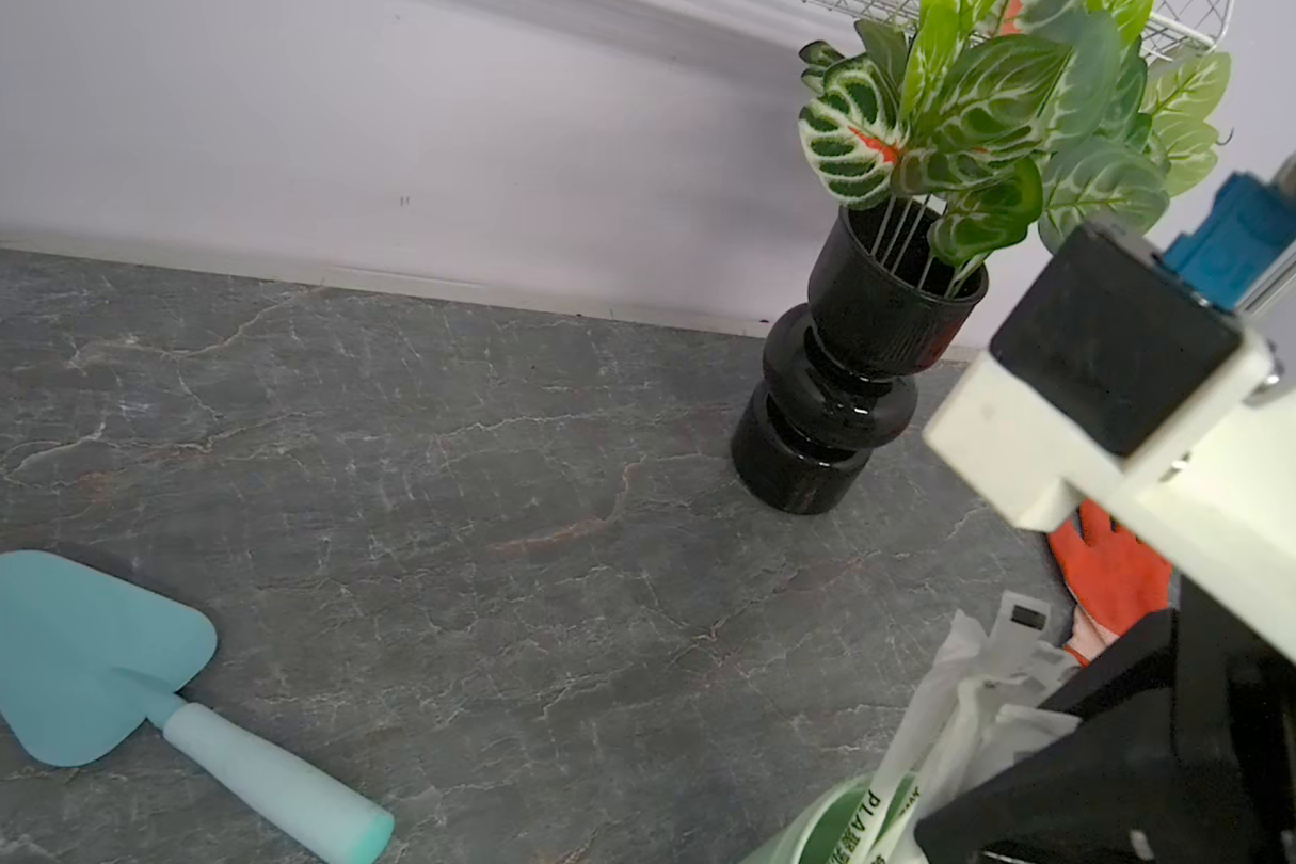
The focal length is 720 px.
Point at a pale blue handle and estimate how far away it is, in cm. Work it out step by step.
Pixel: (294, 795)
Opposite edges: (171, 713), (381, 854)
Apparent span = √((381 - 171)² + (854 - 713)²) = 253 px
Physical span ≈ 10.7 cm
Depth = focal length · physical span / apparent span = 720 · 10.7 / 253 = 30.5 cm
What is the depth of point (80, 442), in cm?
36.5
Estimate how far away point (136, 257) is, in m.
0.45
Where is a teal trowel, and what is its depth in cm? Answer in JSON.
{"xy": [81, 653], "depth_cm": 30.8}
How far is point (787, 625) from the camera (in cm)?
45.2
